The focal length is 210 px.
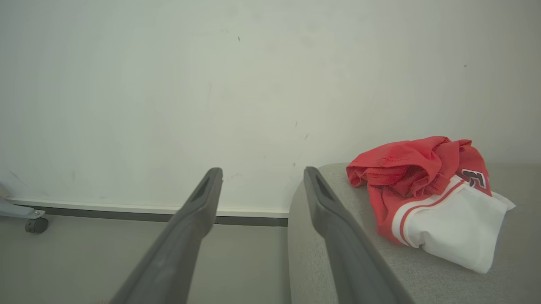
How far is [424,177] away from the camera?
0.836 ft

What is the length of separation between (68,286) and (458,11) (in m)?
1.21

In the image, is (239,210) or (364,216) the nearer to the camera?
(364,216)

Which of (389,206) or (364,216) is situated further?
(364,216)

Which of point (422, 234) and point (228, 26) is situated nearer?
point (422, 234)

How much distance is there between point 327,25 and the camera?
1.519 ft

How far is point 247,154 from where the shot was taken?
621 mm

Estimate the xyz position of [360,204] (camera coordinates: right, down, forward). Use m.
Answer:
(0.144, 0.058, 0.326)

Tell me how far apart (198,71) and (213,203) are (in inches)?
20.77

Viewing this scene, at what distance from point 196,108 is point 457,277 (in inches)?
23.93

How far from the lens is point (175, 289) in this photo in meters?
0.06

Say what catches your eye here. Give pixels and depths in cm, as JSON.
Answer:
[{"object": "garment", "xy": [422, 190], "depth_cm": 25.0}]

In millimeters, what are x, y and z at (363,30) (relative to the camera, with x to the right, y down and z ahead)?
(214, -317, 461)

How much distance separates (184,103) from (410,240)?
1.895 feet

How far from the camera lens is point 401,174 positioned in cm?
27.2

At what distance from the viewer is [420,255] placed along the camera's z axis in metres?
0.23

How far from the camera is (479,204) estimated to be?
223 millimetres

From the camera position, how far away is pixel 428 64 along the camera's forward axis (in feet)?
1.58
